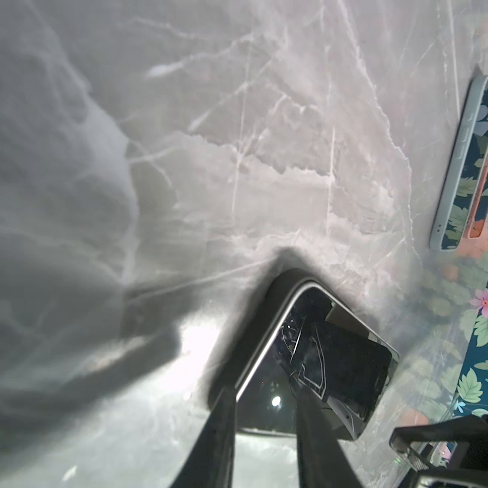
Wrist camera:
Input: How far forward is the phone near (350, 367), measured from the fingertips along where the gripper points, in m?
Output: I'd say 0.059 m.
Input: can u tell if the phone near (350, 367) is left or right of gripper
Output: Right, I think.
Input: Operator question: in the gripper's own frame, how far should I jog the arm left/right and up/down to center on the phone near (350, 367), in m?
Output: You'd move 0.053 m to the right and 0.052 m down.
